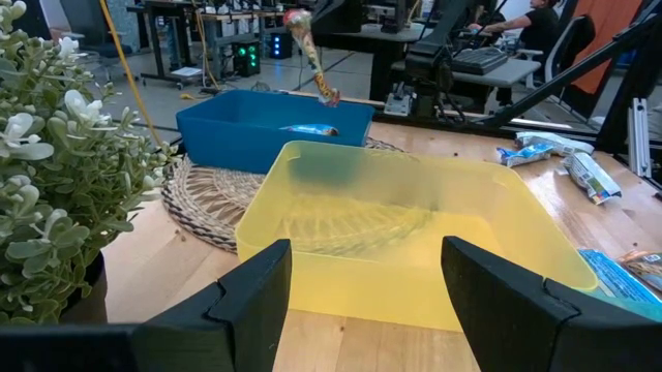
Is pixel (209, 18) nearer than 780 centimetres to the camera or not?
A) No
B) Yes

B) Yes

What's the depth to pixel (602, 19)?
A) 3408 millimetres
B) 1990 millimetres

A) 3408 millimetres

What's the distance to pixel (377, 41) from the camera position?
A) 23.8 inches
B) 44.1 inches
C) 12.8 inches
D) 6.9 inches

B) 44.1 inches

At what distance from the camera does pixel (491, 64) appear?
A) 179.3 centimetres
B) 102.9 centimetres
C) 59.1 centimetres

B) 102.9 centimetres

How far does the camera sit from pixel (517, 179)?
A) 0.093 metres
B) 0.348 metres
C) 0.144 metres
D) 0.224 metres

B) 0.348 metres

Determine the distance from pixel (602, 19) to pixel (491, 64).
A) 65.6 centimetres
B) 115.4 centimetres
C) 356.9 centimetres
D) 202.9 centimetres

C) 356.9 centimetres

